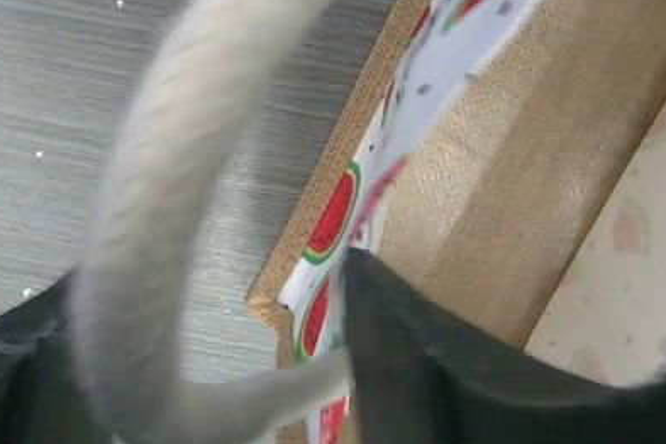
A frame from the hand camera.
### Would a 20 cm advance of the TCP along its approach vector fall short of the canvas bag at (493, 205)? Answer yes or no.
no

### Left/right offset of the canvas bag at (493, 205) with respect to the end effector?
11.3 cm right

